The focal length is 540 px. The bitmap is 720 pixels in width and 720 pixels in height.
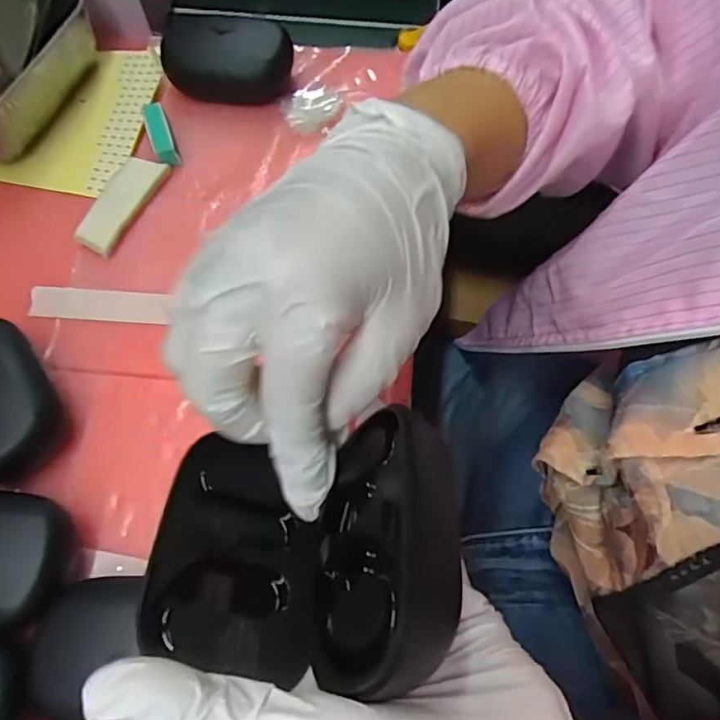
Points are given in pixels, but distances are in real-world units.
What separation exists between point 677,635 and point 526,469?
7.06 inches

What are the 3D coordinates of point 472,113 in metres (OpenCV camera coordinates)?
(0.049, -0.106, 0.233)

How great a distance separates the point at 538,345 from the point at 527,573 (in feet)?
0.430

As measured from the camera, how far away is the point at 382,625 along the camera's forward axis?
0.143 meters

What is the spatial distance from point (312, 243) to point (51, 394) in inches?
7.19

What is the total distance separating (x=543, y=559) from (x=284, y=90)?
13.35 inches

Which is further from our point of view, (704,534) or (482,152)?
(482,152)

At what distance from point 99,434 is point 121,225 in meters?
0.127

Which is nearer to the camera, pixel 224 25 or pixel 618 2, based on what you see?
pixel 618 2

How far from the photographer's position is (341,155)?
190mm

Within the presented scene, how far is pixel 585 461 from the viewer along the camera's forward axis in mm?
253

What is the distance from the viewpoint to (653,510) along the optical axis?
184 millimetres

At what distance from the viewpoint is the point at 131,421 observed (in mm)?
291

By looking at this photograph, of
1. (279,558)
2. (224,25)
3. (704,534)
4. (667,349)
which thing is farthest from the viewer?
(224,25)

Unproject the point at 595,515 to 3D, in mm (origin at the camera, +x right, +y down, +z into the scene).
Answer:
(104, 69, 241)

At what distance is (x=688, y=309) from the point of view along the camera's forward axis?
0.213 m

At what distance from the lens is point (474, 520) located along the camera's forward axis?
1.146ft

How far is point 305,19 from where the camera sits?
0.415 metres

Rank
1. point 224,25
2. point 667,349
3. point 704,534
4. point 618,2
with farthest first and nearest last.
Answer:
point 224,25, point 618,2, point 667,349, point 704,534

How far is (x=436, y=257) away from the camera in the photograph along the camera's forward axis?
0.189 metres

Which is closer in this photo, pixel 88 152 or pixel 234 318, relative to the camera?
pixel 234 318

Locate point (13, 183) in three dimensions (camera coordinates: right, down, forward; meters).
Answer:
(-0.220, -0.112, 0.344)

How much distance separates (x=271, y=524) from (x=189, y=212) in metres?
0.217
